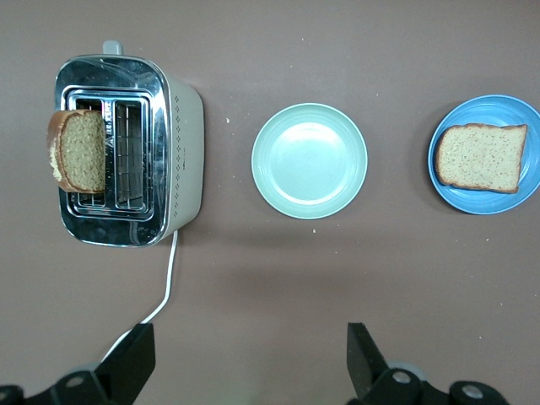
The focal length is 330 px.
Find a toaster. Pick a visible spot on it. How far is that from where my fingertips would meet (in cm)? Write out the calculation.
Where the fingertips would meet: pixel (252, 329), depth ~ 16.4 cm
Toaster: pixel (150, 110), depth ~ 41.1 cm
Ahead = object depth - fingertip depth = 41.1 - 16.4 = 24.7 cm
Right of the fingertips ~ -14.4 cm
Down from the fingertips ~ -18.3 cm
Straight-line distance = sqrt(ahead**2 + right**2 + down**2) = sqrt(24.7**2 + (-14.4)**2 + (-18.3)**2) = 33.9 cm
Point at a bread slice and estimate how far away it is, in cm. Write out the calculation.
Location: (76, 137)
Edges: (76, 110), (76, 191)
Size in the image = 191 - 110 = 81 px
Actual size ~ 10.0 cm
Depth = focal length * actual size / size in the image = 330 * 10.0 / 81 = 40.7 cm
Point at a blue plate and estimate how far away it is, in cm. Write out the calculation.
Location: (499, 110)
Edges: (483, 96), (483, 213)
Size in the image = 213 - 96 = 117 px
Actual size ~ 19.6 cm
Depth = focal length * actual size / size in the image = 330 * 19.6 / 117 = 55.3 cm
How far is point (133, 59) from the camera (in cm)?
40.1
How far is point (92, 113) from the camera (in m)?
0.418
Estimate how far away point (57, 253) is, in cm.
64.4
